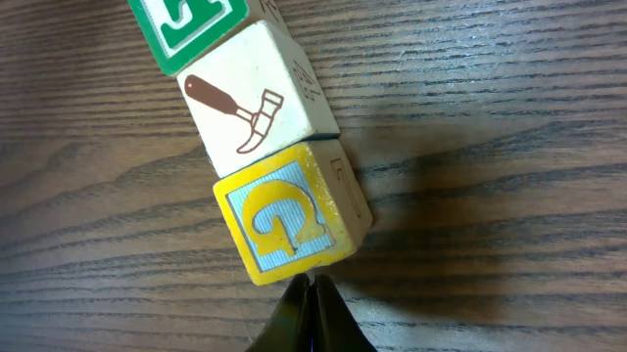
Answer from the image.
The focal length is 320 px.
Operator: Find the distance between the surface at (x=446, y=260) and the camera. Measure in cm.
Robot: approx. 9.7 centimeters
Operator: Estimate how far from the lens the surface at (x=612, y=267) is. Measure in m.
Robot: approx. 0.084 meters
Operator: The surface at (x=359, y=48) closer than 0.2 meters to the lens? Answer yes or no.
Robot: yes
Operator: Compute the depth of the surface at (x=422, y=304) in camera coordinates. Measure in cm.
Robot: approx. 10.0 centimeters
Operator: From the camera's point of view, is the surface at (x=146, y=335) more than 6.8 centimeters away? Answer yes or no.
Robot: yes
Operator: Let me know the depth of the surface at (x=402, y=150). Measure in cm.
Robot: approx. 9.7 centimeters
